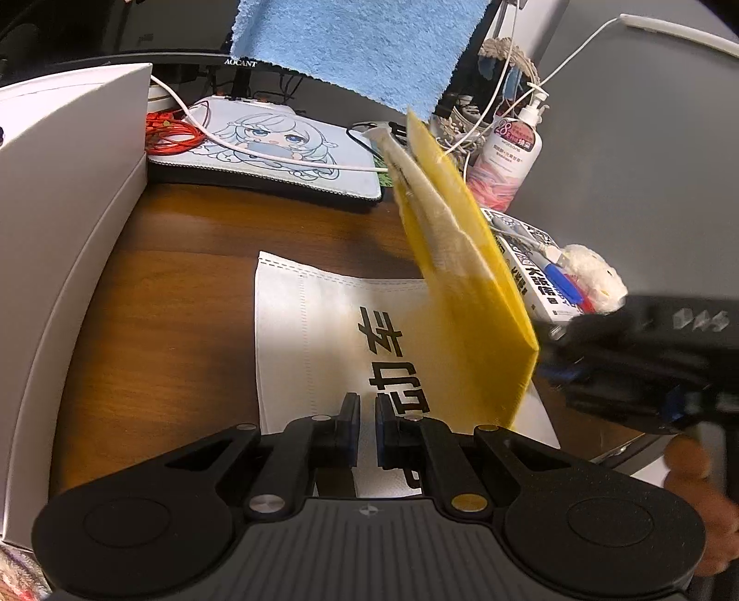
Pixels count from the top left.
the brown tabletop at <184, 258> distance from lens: 20.1 centimetres
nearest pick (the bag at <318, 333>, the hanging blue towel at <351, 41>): the bag
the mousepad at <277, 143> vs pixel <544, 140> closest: the mousepad at <277, 143>
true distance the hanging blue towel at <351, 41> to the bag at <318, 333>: 37.3 centimetres
